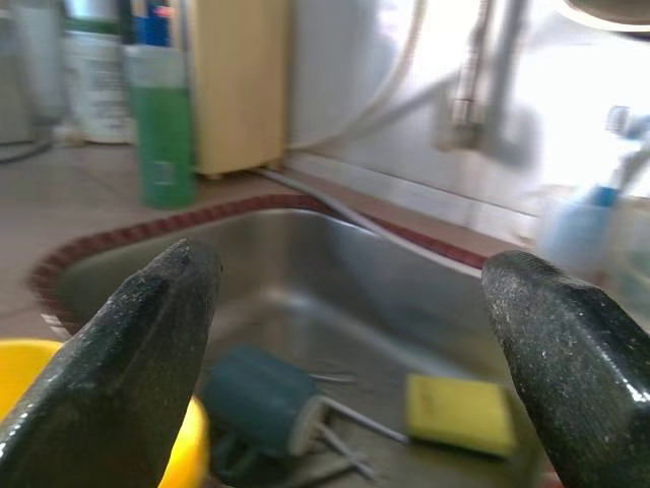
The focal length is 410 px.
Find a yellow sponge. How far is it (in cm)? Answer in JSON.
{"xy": [462, 413], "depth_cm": 38.7}
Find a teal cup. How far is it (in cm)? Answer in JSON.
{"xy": [255, 403], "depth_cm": 34.9}
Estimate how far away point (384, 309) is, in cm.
49.2
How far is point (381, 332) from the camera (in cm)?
49.6
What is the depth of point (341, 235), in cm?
51.0
